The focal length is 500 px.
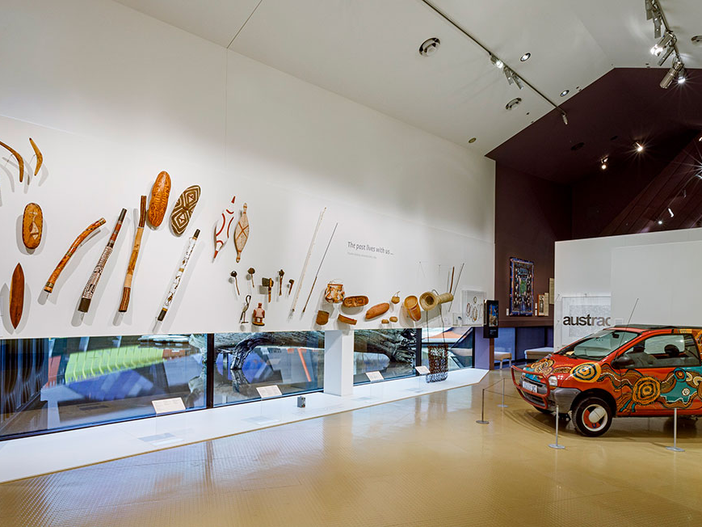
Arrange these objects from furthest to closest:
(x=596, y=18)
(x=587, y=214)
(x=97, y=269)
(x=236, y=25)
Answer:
(x=587, y=214) > (x=596, y=18) > (x=236, y=25) > (x=97, y=269)

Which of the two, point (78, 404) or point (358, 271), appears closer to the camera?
point (78, 404)

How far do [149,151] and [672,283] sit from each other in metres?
7.59

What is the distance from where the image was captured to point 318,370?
7697 millimetres

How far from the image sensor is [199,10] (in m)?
5.48

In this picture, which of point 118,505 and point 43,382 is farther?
point 43,382

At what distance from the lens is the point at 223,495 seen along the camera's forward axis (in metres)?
3.56

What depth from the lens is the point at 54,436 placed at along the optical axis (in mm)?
4770

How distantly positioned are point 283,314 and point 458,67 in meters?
4.57

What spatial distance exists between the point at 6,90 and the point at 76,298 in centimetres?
198

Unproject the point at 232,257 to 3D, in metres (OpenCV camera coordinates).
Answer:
(-1.41, -0.07, 5.89)

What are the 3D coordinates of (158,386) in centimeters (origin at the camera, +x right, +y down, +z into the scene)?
(-221, 141, 567)

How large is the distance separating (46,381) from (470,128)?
8.12 metres

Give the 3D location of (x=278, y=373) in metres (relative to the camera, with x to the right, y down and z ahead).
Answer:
(-1.04, 1.57, 7.11)

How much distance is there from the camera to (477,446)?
16.9ft

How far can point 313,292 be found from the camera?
22.5 feet

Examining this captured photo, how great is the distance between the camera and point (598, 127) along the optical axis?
35.0ft

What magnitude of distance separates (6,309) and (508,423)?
557cm

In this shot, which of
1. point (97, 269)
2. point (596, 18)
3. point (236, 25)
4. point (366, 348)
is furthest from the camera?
point (366, 348)

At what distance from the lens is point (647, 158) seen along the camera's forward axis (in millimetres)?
11094

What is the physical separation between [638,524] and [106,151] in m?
5.36

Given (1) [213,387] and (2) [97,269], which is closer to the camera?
(2) [97,269]

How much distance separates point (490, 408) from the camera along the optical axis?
718 cm
